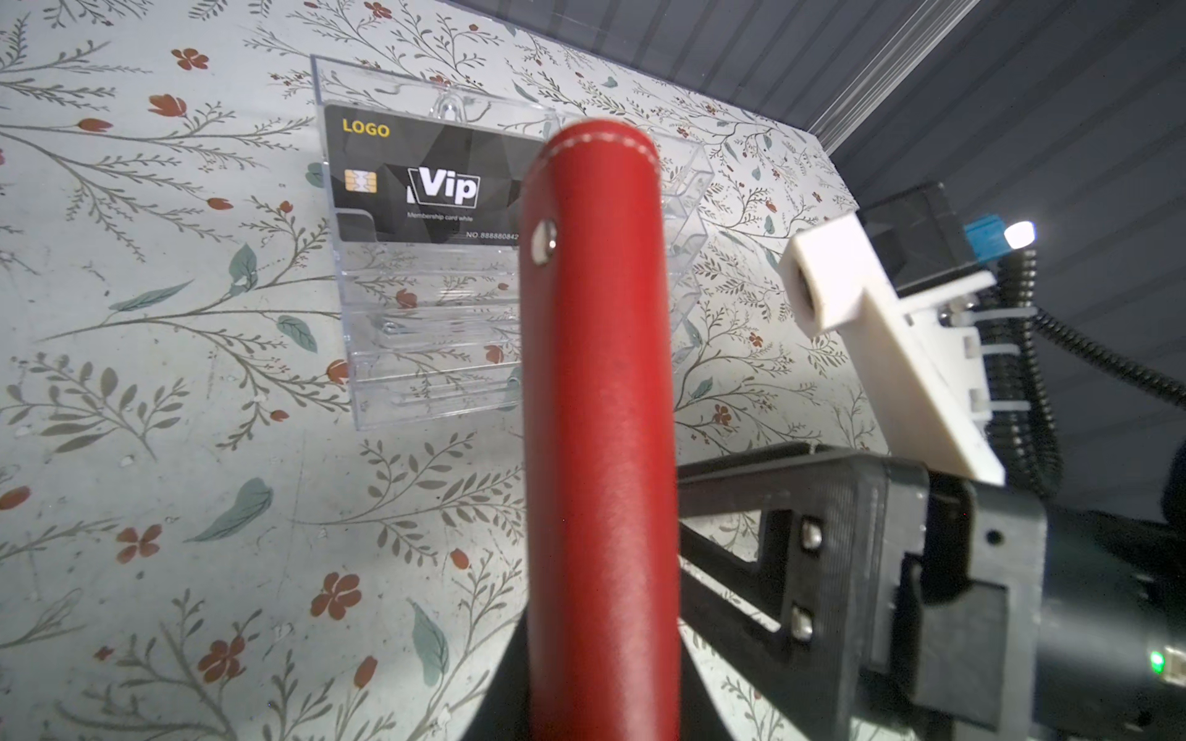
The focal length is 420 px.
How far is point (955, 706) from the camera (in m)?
0.085
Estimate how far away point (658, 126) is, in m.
0.441
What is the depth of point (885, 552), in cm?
9.5
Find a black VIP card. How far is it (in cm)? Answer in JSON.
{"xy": [426, 181], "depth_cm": 17.7}
